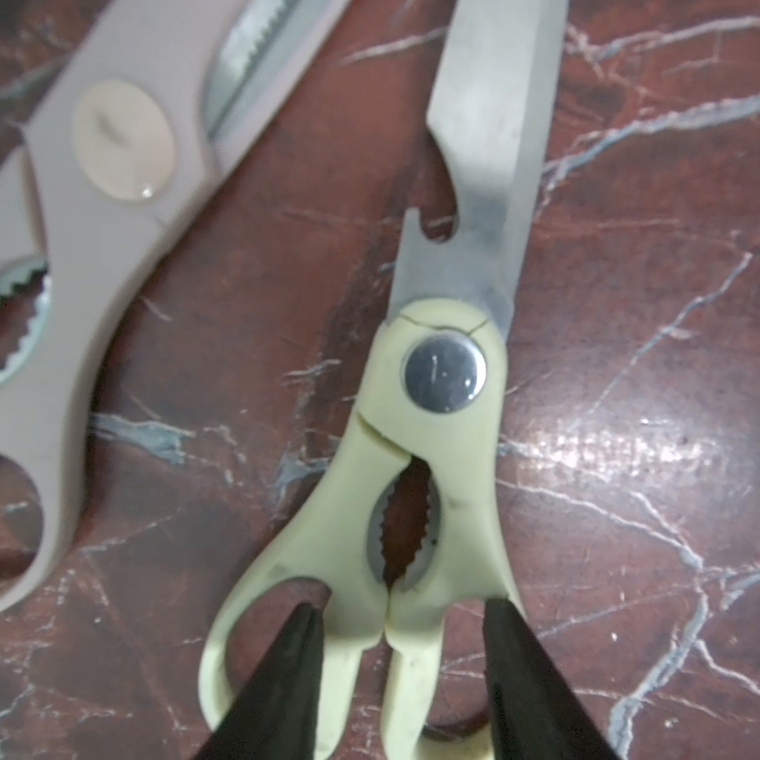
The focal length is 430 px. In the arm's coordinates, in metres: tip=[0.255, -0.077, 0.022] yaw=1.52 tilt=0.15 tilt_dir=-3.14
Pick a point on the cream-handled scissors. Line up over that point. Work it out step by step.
Cream-handled scissors: at (430, 399)
Where the gripper would land: (402, 611)
Error right in the picture ≈ 0.005 m
Error up in the picture ≈ 0.050 m
Picture right, in the arm's axes = (cos(yaw), sin(yaw)) = (cos(1.52), sin(1.52)) = (0.051, 0.999)
Picture up, in the arm's axes = (-sin(yaw), cos(yaw)) = (-0.999, 0.051)
Move = error right × picture right + error up × picture up = 0.005 × (0.051, 0.999) + 0.050 × (-0.999, 0.051) = (-0.050, 0.008) m
Target = tip + move = (0.255, -0.077) + (-0.050, 0.008) = (0.205, -0.069) m
Length of the move = √((-0.050)² + 0.008²) = 0.051 m
Lined up to begin with (within 0.02 m)? 0.051 ≥ 0.02, so no
